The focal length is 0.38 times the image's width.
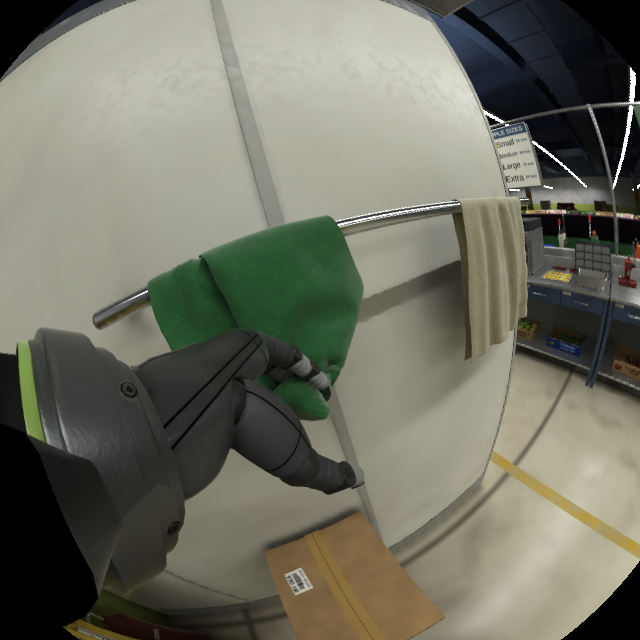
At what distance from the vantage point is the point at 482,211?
1.051 ft

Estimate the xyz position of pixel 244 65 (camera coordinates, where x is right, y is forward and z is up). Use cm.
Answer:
(-12.3, 22.1, 41.5)

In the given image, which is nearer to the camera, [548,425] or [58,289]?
[58,289]

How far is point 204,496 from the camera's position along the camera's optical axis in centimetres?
36.0

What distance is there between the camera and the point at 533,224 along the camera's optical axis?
149.4 cm

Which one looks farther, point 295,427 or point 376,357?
point 376,357

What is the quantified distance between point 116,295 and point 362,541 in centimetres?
73.3

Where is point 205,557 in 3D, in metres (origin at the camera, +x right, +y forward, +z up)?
(-0.333, 0.399, -0.692)

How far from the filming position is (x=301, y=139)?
294 mm

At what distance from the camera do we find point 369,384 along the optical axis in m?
0.438

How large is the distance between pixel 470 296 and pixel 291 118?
15.81 inches

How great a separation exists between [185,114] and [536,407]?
2461 mm

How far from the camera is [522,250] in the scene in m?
0.398

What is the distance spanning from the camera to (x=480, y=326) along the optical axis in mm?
369

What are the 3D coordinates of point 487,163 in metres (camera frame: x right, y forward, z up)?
(0.467, 0.458, 0.437)

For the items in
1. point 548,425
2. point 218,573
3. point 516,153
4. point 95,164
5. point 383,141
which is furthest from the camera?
point 516,153

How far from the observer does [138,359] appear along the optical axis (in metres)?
0.277

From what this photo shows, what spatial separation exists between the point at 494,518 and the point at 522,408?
38.70 inches

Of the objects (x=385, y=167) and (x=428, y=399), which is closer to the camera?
(x=385, y=167)

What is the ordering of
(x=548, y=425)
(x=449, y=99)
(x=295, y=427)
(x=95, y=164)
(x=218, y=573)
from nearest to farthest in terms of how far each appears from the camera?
(x=295, y=427) → (x=95, y=164) → (x=449, y=99) → (x=218, y=573) → (x=548, y=425)

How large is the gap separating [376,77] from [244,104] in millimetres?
287

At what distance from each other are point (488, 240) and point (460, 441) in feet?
2.267

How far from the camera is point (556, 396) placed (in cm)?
127.6
